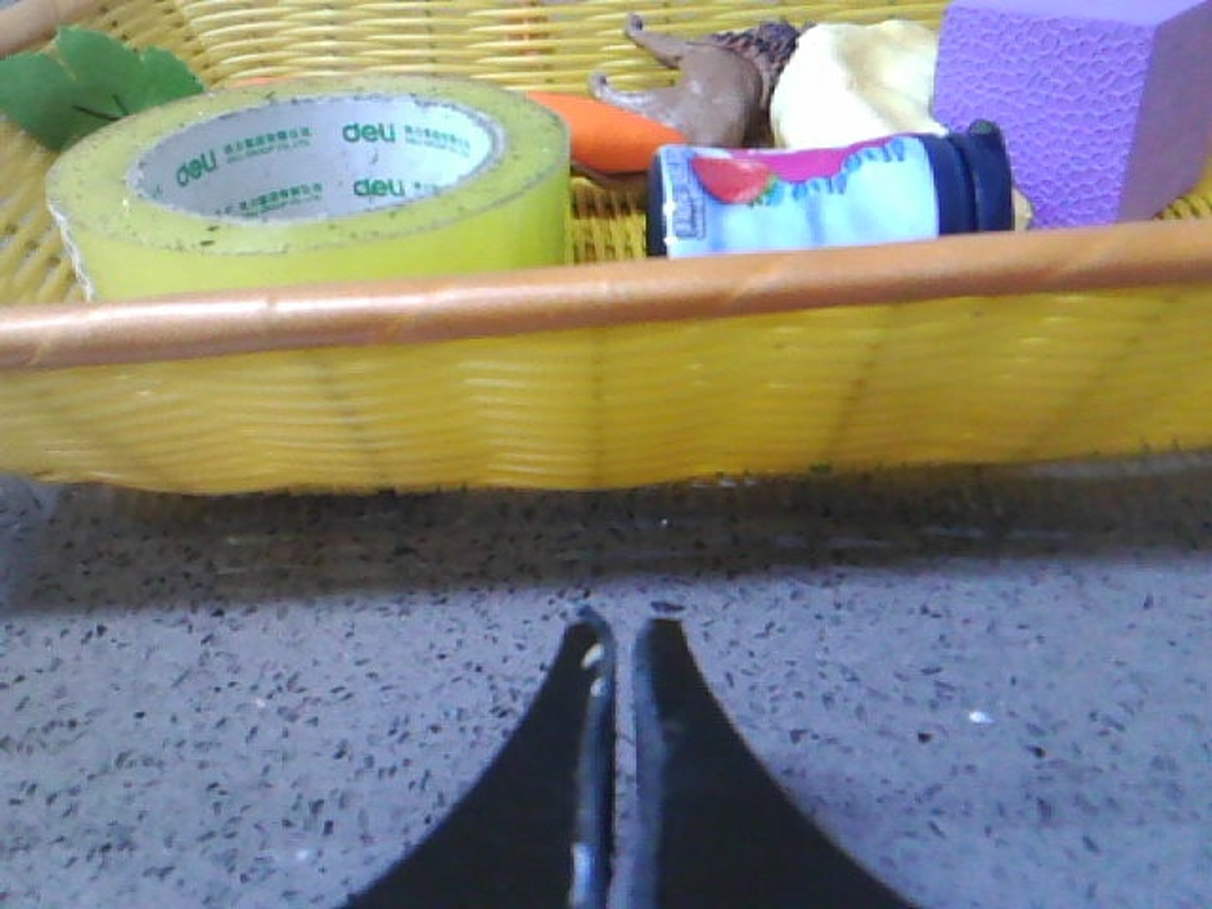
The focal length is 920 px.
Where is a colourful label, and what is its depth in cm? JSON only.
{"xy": [817, 188], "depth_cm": 20.7}
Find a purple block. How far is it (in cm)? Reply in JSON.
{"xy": [1070, 97], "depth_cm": 24.9}
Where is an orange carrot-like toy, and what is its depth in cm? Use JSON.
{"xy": [606, 129], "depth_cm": 28.9}
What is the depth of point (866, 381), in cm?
15.5
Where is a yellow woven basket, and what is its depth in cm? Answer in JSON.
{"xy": [570, 406], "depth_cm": 15.6}
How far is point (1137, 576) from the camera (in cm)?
17.8
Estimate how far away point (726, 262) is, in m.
0.130
